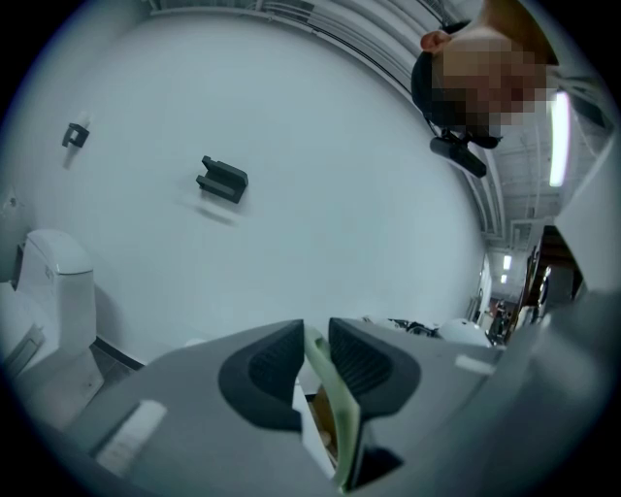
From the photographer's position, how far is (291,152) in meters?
0.59

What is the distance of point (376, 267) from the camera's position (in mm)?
813

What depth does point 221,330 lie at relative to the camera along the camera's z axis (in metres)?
0.53

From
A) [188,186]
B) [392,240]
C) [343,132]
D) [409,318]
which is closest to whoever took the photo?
[188,186]

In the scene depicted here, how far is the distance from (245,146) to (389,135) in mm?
961

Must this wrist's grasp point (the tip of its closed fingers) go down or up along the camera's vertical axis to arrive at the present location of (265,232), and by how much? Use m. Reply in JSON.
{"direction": "up", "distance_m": 0.119}

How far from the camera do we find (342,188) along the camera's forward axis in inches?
27.43

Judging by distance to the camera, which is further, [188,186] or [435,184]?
[435,184]

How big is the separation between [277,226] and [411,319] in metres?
1.27

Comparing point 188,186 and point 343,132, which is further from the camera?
point 343,132

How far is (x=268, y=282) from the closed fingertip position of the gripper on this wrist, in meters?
0.54

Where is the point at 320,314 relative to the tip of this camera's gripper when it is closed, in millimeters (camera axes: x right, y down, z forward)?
(30, 284, 589)

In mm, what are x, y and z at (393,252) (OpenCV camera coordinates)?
(510, 28, 859)

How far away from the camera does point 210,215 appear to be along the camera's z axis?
500 millimetres

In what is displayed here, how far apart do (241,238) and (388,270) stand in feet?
2.76

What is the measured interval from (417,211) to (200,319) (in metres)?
1.47

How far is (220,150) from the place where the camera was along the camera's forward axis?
48.5cm

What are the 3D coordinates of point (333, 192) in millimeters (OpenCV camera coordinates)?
(98, -272, 681)

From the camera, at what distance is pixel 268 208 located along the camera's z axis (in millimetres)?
580

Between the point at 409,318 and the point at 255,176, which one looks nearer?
the point at 255,176

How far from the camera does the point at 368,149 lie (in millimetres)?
750

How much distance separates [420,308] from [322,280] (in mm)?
1033

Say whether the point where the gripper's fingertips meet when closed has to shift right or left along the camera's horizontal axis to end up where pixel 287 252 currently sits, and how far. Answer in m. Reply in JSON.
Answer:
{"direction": "left", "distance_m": 0.118}

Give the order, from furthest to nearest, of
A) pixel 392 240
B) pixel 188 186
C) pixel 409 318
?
pixel 409 318, pixel 392 240, pixel 188 186

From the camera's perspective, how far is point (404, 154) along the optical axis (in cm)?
88.0

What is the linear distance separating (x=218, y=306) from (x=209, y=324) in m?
0.10

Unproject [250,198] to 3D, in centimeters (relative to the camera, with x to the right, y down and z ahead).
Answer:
(-25.5, -20.4, 55.2)
